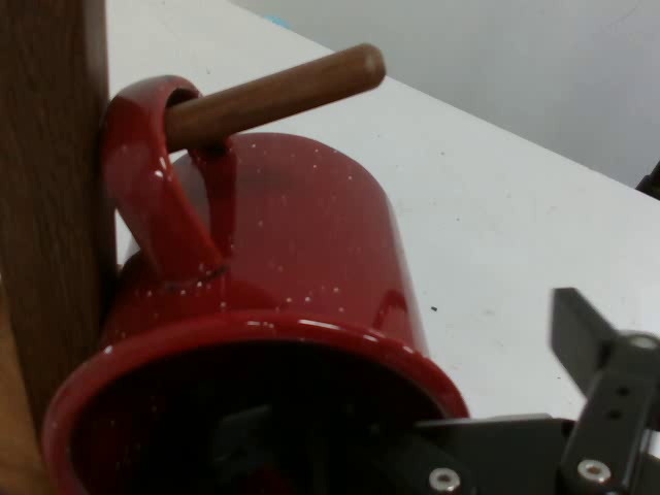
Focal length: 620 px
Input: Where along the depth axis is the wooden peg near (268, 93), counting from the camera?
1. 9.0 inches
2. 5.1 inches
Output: 2
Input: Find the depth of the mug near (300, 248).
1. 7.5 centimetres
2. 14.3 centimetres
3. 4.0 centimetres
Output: 2
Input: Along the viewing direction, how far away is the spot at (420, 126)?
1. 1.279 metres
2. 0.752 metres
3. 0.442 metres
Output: 3
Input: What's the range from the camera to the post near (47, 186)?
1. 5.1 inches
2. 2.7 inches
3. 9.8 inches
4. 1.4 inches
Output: 1
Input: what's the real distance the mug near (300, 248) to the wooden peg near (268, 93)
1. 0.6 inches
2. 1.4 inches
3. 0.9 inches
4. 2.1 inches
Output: 2
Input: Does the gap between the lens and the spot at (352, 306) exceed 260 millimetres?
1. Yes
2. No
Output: 2
